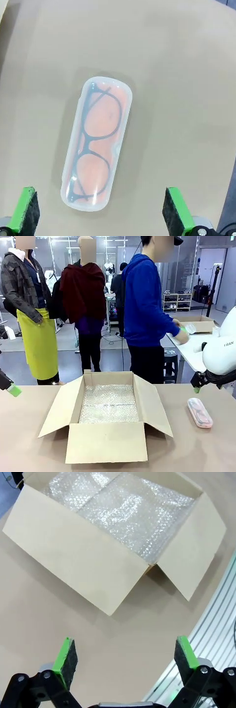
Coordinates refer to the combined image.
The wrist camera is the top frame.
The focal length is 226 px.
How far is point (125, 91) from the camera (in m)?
0.275
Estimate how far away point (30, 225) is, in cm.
10.7
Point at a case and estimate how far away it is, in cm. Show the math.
Location: (95, 142)
Opposite edges: (80, 210), (110, 78)
Apparent size = √((110 − 80)² + (210 − 78)²) = 135 px
Actual size ≈ 17.3 cm
Depth = focal length × actual size ÷ apparent size = 226 × 17.3 ÷ 135 = 29.0 cm
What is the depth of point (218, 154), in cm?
31.1
